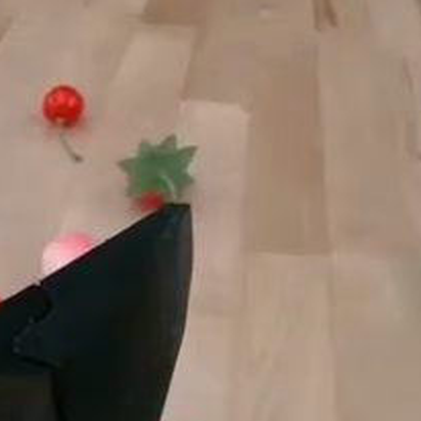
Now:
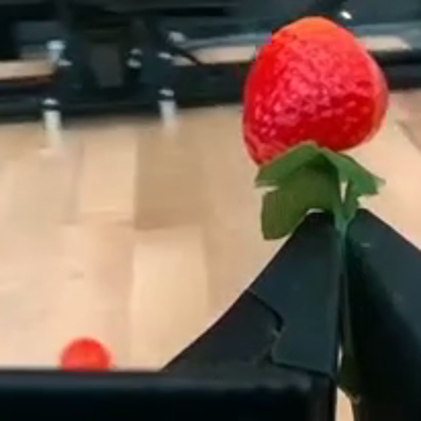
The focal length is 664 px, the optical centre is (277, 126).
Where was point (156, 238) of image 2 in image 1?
[156, 30]
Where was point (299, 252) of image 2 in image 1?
on the gripper
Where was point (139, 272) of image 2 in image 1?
[133, 53]
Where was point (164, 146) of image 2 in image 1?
out of view
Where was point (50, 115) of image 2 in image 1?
out of view
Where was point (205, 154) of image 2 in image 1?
out of view
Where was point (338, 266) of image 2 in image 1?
on the gripper
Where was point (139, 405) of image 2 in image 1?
on the gripper
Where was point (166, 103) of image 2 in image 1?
out of view
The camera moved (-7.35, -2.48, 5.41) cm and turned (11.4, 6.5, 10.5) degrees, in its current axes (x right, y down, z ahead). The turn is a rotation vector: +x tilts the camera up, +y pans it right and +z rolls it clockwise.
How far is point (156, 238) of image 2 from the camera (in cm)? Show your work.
Same point in image 1: (156, 30)
Lens distortion: small
Corrected for the turn = (156, 30) rotated by (-11.4, -6.5, -10.5) degrees = (73, 193)
Shift in x = 73 - 156 = -83 px
Pixels from centre = 73 - 277 = -204 px
Depth = (focal length × move right - pixels from centre × move ahead) / shift = (664 × (-7.35) - (-204) × 5.41) / (-83) = (-4880.4 - (-1103.64)) / (-83) = -3776.76 / (-83) = 45.5 cm
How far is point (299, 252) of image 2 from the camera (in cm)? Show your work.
Same point in image 1: it moves with the camera, so can't triangulate
Estimated depth ≈ 8.6 cm
